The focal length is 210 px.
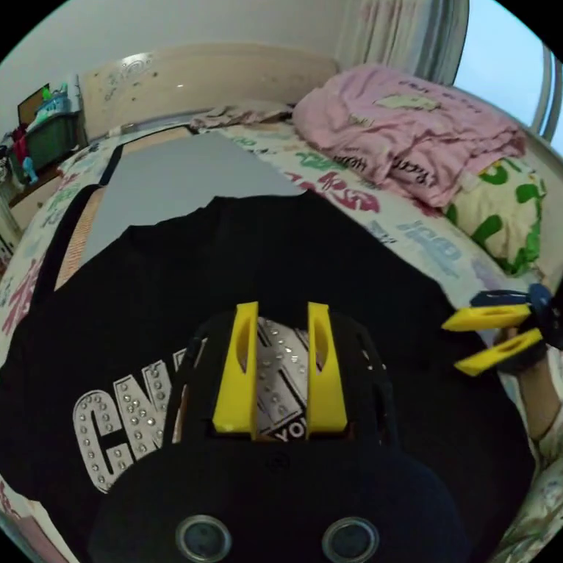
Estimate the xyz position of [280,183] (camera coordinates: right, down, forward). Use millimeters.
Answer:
(-3, -256, 509)

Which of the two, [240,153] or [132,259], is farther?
[240,153]

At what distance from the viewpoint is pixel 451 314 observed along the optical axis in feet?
0.905

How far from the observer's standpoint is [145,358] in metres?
0.199

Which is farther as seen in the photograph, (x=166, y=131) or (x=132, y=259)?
(x=166, y=131)

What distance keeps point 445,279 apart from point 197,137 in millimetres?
1133

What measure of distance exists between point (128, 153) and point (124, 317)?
98.2 centimetres

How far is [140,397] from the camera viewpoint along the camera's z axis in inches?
6.71

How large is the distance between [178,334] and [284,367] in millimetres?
131

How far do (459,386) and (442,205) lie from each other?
1.986 feet

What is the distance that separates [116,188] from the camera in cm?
47.8

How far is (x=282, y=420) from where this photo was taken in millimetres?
178

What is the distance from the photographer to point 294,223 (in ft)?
1.222

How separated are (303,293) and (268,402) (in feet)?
0.475

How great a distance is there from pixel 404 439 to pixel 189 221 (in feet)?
1.544

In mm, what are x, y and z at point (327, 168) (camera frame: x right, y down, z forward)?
(154, -386, 642)

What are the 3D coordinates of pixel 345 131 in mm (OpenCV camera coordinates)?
(249, -603, 689)

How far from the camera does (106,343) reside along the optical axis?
0.199 meters

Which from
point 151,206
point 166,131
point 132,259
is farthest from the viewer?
point 166,131

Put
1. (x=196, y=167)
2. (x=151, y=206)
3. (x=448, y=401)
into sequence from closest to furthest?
(x=448, y=401) → (x=151, y=206) → (x=196, y=167)

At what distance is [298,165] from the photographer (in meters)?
0.622

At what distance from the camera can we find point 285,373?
0.208m

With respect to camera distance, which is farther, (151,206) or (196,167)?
(196,167)
